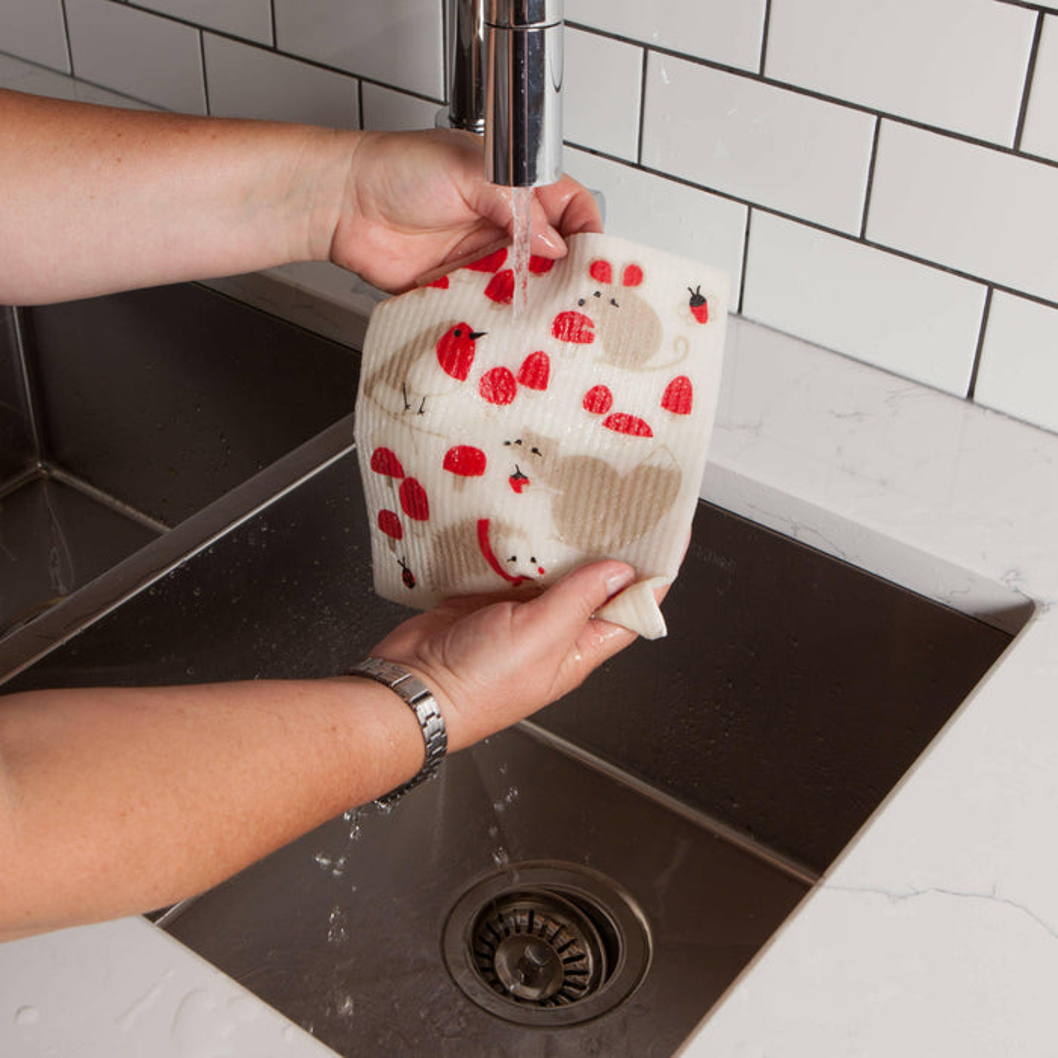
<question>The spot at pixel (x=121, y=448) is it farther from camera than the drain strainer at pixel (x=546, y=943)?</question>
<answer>Yes.</answer>
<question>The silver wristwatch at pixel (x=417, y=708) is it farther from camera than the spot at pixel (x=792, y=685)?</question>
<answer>No.</answer>
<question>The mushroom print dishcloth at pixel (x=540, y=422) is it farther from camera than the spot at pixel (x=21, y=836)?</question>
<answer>Yes.</answer>
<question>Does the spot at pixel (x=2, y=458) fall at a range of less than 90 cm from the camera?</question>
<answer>No.</answer>
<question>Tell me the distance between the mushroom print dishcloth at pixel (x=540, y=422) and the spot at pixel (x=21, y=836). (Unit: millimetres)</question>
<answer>I get 328 mm.</answer>
